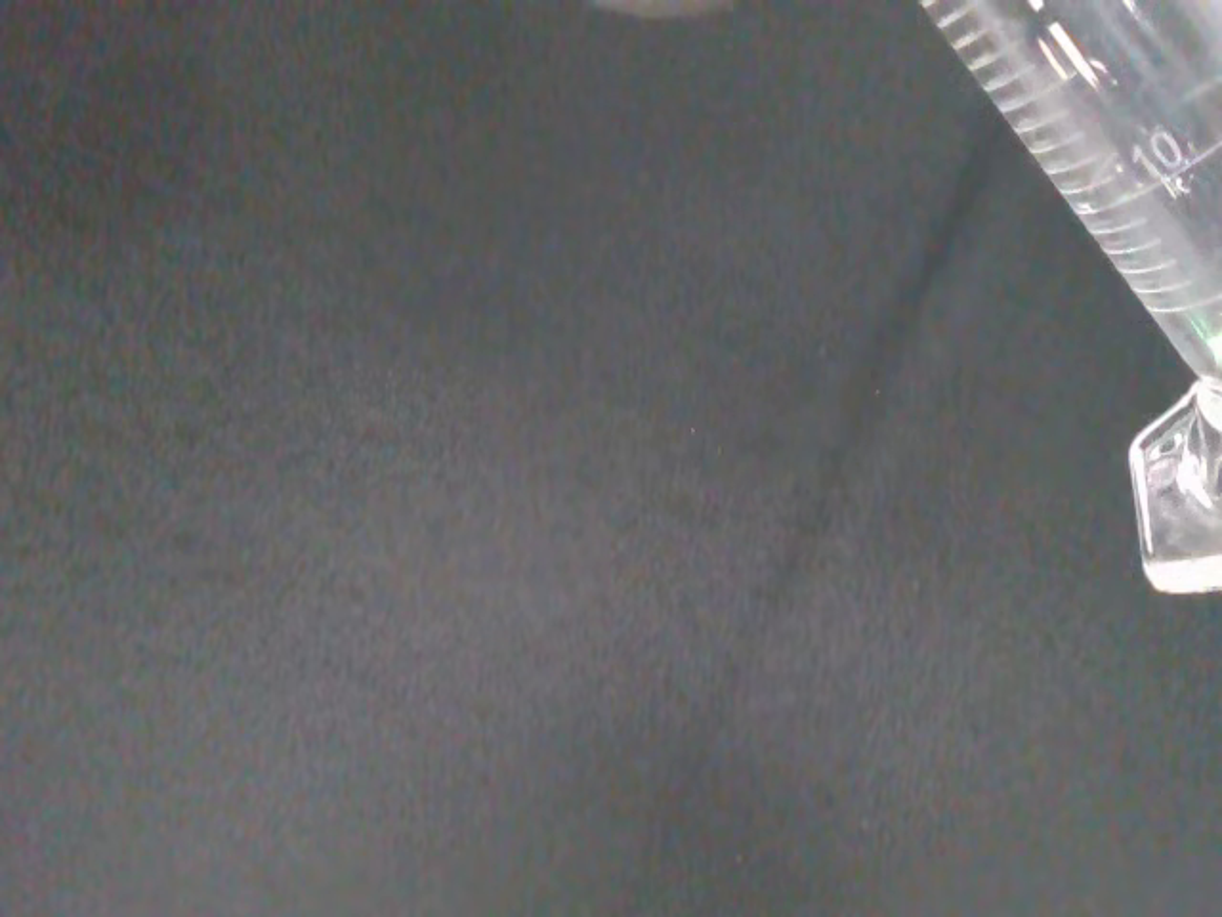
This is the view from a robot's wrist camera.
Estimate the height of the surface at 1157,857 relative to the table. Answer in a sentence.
Relative to the table, the height of the surface at 1157,857 is 0.0cm.
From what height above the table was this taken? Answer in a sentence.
The camera is 29.5cm above the table.
